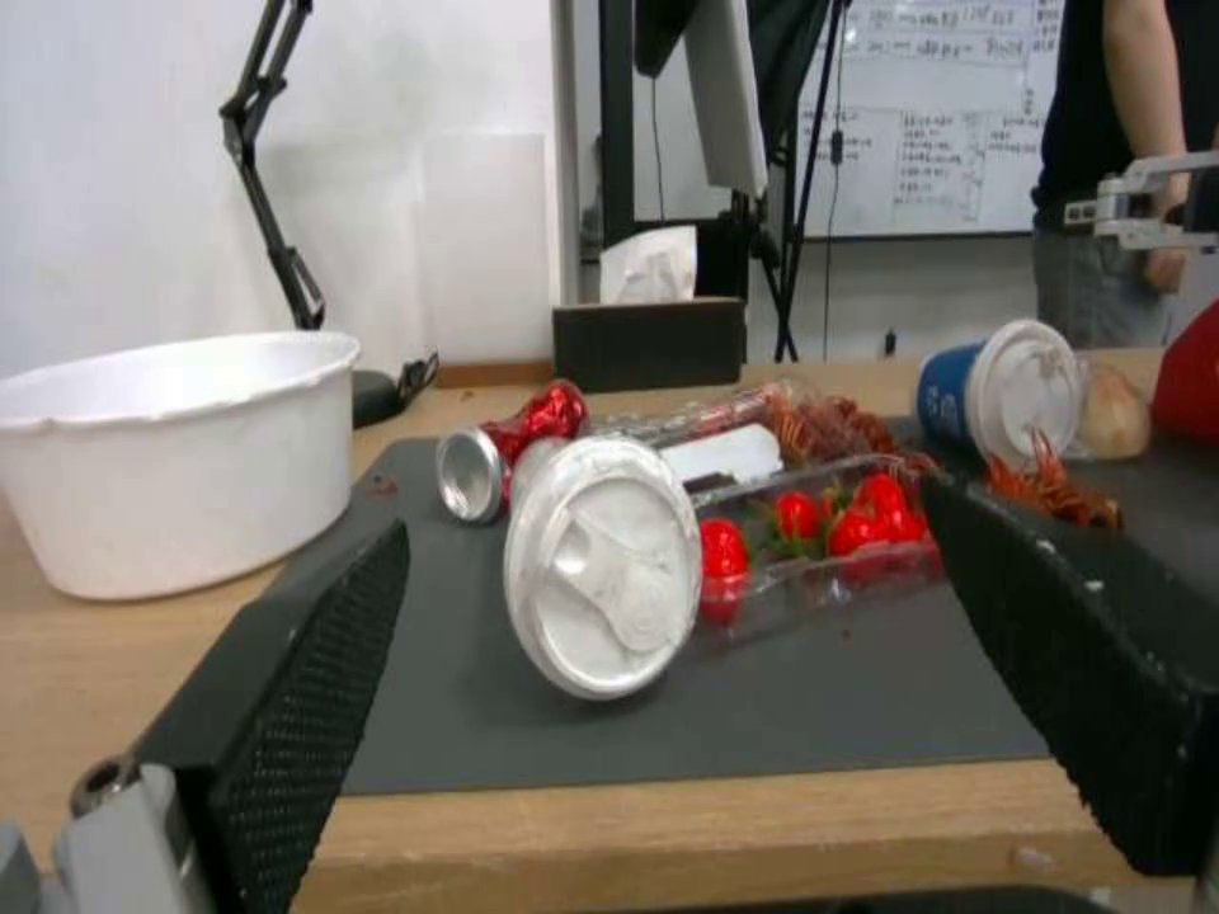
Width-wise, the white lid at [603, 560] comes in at 8.5 centimetres.
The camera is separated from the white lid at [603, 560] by 26.0 centimetres.
